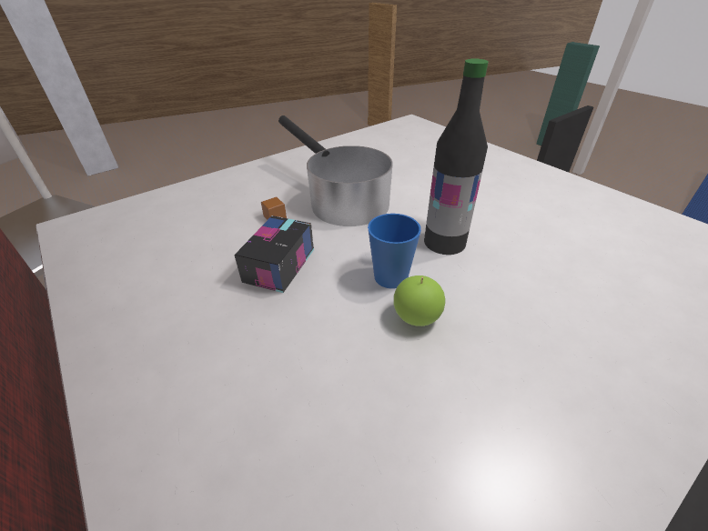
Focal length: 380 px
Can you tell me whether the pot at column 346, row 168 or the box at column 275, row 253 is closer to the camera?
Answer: box
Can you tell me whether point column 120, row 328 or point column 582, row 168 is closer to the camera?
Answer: point column 120, row 328
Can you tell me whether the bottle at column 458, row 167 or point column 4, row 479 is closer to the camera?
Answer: point column 4, row 479
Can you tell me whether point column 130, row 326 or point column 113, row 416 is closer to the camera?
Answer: point column 113, row 416
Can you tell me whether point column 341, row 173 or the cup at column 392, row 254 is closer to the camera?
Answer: cup at column 392, row 254
